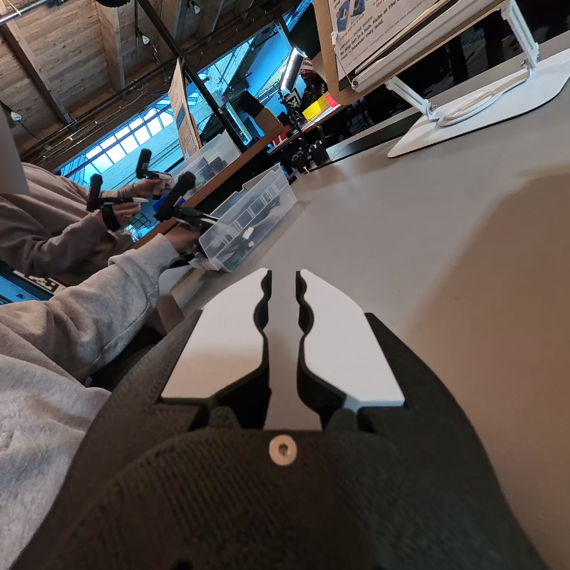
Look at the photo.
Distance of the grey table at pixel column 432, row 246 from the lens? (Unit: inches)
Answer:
~9.2 in
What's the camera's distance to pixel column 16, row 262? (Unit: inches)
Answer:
~29.3 in
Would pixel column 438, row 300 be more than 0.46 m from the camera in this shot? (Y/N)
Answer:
N
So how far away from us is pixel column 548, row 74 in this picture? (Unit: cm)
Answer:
~32.2 cm
